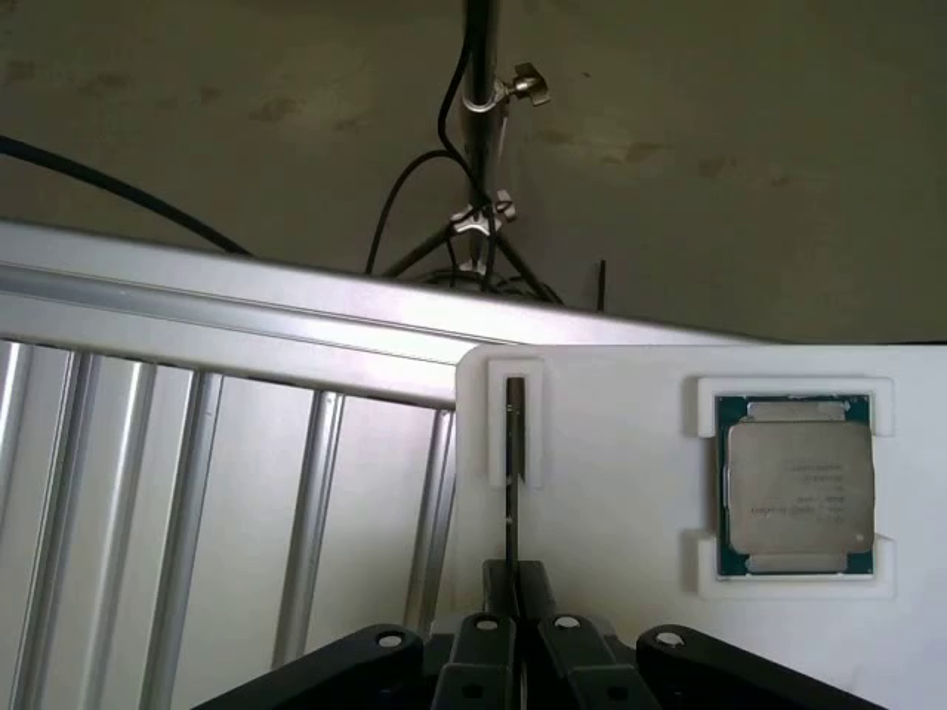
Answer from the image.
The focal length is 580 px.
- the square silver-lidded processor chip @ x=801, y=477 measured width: 4.2 centimetres.
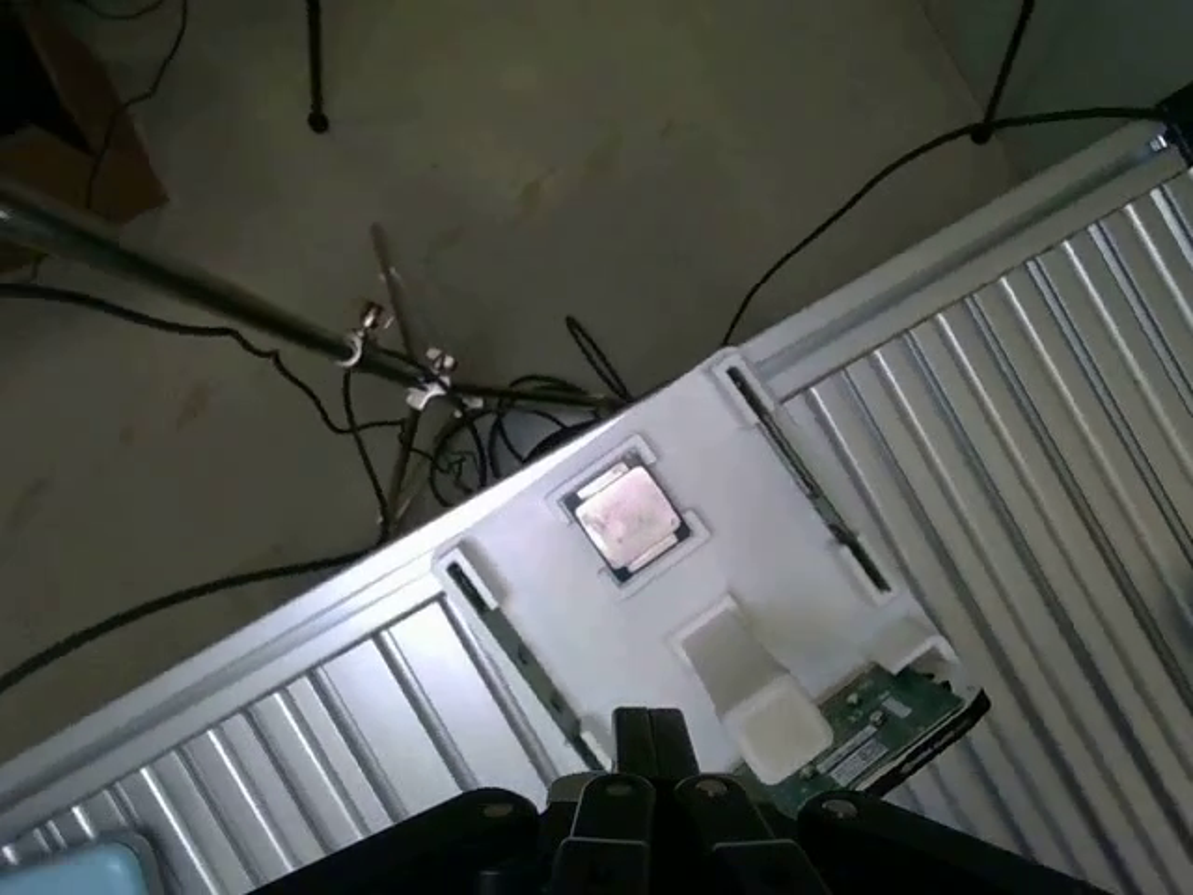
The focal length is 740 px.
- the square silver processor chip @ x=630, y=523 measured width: 4.2 centimetres.
